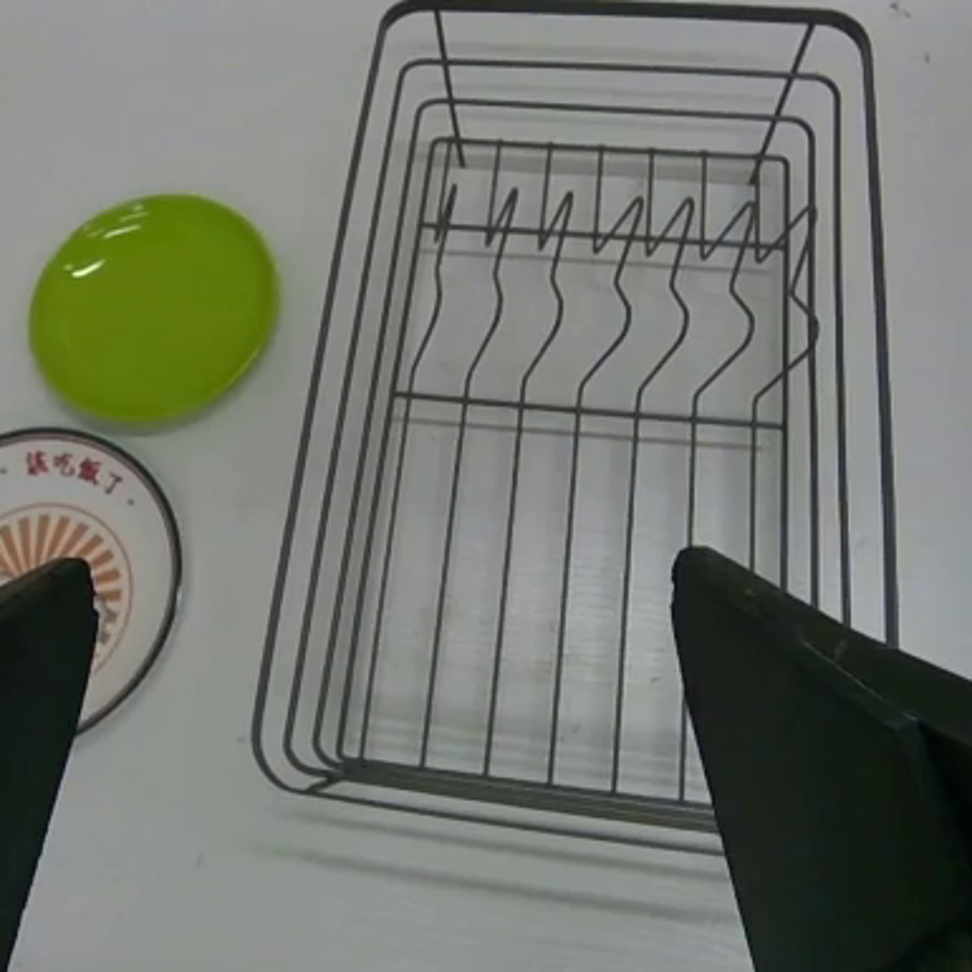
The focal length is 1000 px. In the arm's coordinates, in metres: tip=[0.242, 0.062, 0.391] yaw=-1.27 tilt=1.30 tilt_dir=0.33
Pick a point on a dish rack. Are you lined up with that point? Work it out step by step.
Dish rack: pixel (604, 349)
Where the gripper would land, going straight down: (487, 796)
Offset right in the picture ≈ 0.076 m
Offset up in the picture ≈ 0.238 m
Picture right, in the arm's axes = (cos(yaw), sin(yaw)) = (cos(-1.27), sin(-1.27)) = (0.296, -0.955)
Picture up, in the arm's axes = (-sin(yaw), cos(yaw)) = (0.955, 0.296)
Move = offset right × picture right + offset up × picture up = 0.076 × (0.296, -0.955) + 0.238 × (0.955, 0.296) = (0.250, -0.002) m
Target = tip + move = (0.242, 0.062) + (0.250, -0.002) = (0.492, 0.060) m
Length of the move = √(0.250² + (-0.002)²) = 0.250 m
Lined up (within 0.02 m)? 0.250 ≥ 0.02, so no
